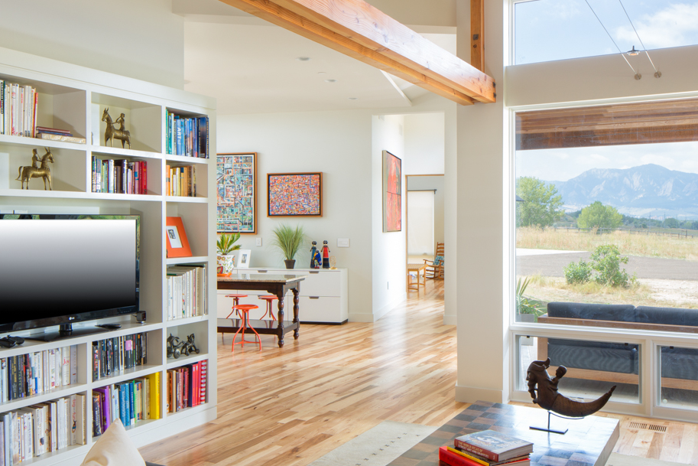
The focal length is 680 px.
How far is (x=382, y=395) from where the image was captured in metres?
5.38

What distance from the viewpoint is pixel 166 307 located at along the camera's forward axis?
4.28 metres

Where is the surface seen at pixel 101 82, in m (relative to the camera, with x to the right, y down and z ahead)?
(-1.38, -0.84, 3.82)

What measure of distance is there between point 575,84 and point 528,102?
339 mm

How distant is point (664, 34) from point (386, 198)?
564cm

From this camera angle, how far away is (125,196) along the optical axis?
401 cm

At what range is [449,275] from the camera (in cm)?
911

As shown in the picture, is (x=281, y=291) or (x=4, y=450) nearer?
(x=4, y=450)

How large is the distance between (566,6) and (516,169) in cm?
120

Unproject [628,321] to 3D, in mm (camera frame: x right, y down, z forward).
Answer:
(2018, 645, 4894)

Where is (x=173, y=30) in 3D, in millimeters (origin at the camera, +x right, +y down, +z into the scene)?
(-1197, -1378, 4706)

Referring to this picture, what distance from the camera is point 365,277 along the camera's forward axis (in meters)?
9.33

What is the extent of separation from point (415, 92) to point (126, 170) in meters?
5.25

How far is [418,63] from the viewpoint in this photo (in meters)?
3.79

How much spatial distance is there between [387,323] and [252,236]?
7.51ft

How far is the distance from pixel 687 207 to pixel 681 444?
1650 millimetres

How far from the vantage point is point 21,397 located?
11.2 ft

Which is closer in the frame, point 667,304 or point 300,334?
point 667,304

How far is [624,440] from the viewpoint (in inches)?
166

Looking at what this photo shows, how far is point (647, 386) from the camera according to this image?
4.74 metres

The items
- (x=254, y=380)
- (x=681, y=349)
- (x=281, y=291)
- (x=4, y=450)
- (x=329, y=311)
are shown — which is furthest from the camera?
(x=329, y=311)

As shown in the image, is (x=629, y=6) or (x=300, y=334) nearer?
(x=629, y=6)

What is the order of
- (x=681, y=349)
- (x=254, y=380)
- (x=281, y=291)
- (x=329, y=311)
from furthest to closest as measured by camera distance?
(x=329, y=311) → (x=281, y=291) → (x=254, y=380) → (x=681, y=349)
